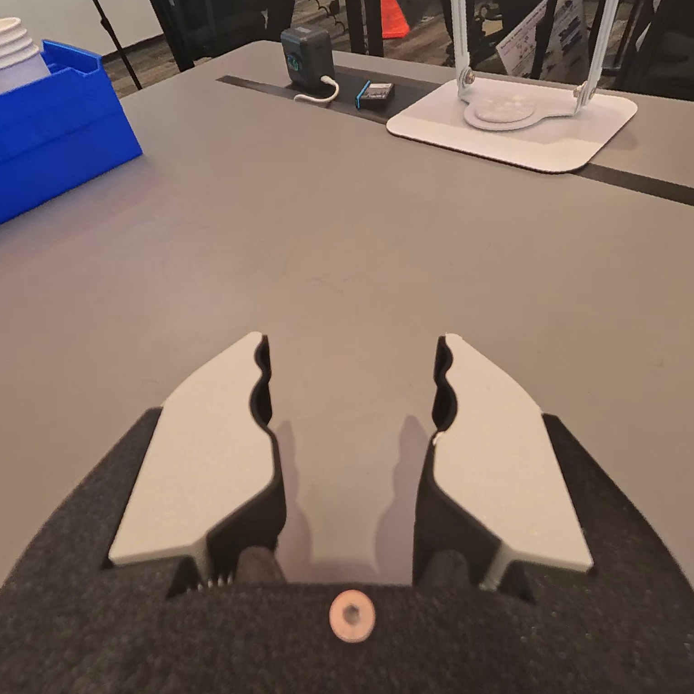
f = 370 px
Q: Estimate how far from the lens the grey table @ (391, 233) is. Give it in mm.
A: 321
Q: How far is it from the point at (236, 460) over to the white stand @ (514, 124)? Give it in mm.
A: 448
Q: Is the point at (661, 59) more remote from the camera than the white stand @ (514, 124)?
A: yep
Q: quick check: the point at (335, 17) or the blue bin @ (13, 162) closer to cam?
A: blue bin @ (13, 162)
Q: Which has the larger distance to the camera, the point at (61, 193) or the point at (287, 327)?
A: point at (61, 193)
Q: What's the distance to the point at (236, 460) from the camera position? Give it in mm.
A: 75
